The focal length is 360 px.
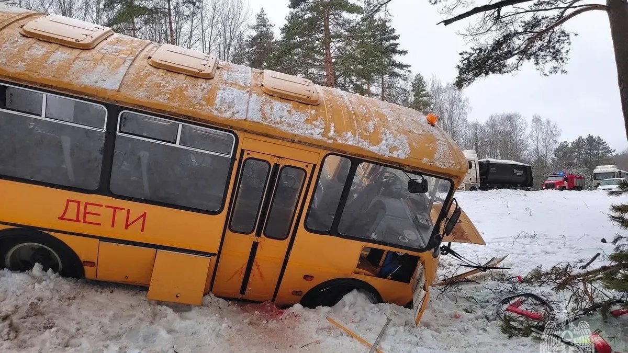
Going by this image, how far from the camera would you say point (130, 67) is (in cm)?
385

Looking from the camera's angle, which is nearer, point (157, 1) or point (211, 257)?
point (211, 257)

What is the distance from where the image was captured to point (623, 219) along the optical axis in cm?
405

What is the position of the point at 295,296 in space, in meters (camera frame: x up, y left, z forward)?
(-1.50, 0.22, 4.52)

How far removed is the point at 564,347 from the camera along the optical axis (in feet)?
12.8

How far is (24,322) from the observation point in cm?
333

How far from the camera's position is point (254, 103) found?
4.03 metres

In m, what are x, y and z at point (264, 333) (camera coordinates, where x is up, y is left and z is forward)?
(-1.74, 0.55, 4.02)

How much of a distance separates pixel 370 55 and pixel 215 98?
1323 centimetres

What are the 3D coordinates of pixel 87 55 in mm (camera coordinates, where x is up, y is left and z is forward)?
(1271, 2376, 3805)

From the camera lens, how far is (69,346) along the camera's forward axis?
3201 millimetres

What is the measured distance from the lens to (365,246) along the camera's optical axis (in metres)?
4.45

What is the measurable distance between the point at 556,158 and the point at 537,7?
204ft

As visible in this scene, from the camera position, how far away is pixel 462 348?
418cm

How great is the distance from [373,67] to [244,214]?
15.0 metres

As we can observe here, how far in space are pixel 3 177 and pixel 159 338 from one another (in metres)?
2.21

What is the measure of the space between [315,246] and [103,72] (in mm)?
2923

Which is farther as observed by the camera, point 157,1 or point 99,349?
point 157,1

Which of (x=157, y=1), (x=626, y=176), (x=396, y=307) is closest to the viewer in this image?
(x=396, y=307)

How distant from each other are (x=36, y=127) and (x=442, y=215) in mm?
4618

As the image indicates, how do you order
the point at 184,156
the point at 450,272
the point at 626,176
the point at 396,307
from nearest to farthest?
the point at 184,156, the point at 396,307, the point at 450,272, the point at 626,176

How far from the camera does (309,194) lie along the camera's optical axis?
418cm

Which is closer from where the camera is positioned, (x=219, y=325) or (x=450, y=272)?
(x=219, y=325)
